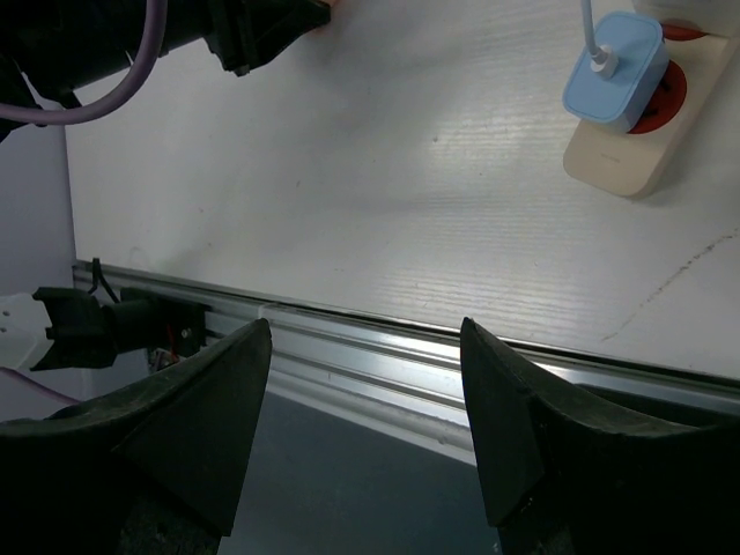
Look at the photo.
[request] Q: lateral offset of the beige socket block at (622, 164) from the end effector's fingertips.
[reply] Right: 130 millimeters
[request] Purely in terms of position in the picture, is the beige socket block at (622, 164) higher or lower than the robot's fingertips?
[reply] Higher
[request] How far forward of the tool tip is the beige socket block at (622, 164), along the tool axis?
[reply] 113 millimeters
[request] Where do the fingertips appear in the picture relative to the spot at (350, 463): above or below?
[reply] Above
